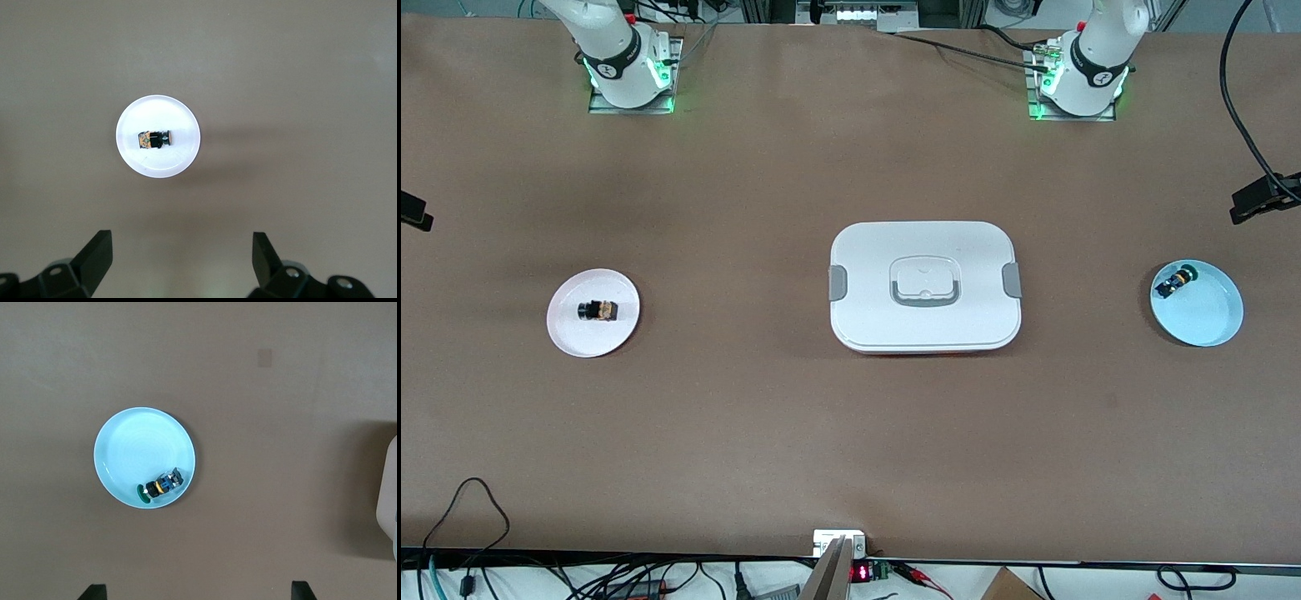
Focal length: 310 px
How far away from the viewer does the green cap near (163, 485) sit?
Around 0.548 m.
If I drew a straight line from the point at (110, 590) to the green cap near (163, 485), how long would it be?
Around 0.273 m.
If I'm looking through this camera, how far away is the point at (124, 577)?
Around 0.628 m.
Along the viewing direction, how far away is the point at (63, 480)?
Around 0.615 m.
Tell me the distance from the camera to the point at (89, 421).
Around 0.591 m.
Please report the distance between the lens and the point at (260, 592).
Around 0.593 m.
